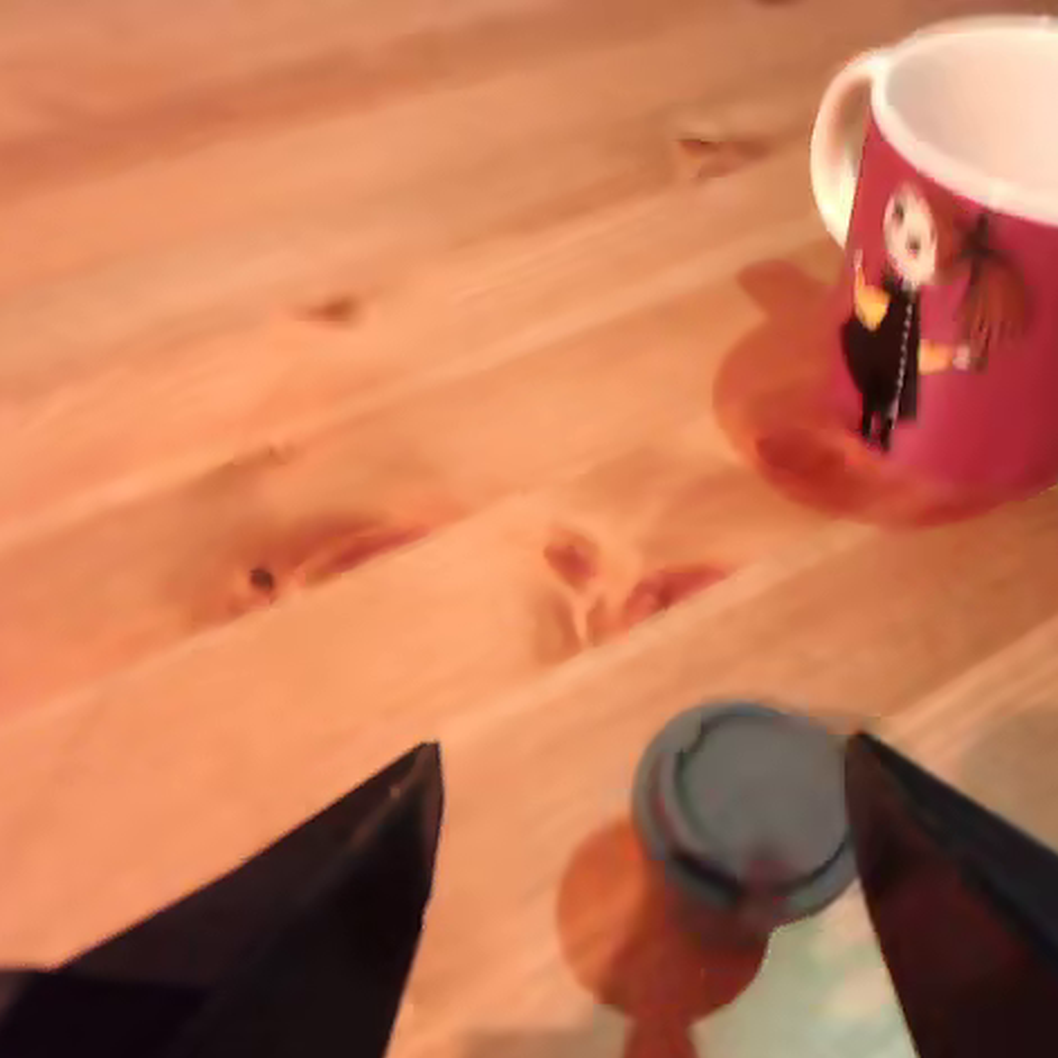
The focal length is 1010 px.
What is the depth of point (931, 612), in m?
0.23
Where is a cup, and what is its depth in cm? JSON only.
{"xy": [1041, 245], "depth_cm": 19.4}
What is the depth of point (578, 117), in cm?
36.4
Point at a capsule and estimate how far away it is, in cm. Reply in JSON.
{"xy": [749, 807], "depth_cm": 15.5}
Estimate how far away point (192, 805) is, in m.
0.20
